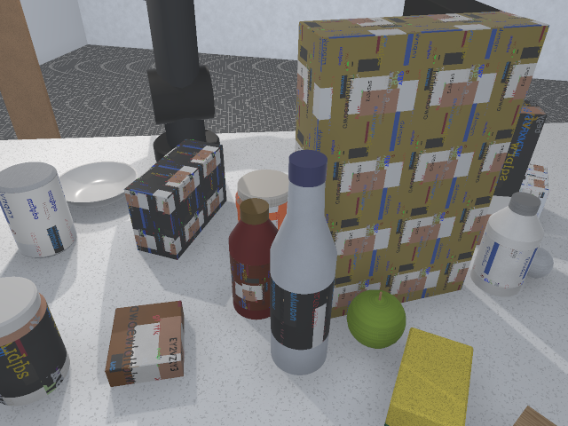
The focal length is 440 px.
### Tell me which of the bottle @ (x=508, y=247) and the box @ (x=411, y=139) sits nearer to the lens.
box

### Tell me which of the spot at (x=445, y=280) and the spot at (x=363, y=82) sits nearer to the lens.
spot at (x=363, y=82)

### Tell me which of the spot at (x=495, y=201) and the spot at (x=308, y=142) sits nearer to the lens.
spot at (x=308, y=142)

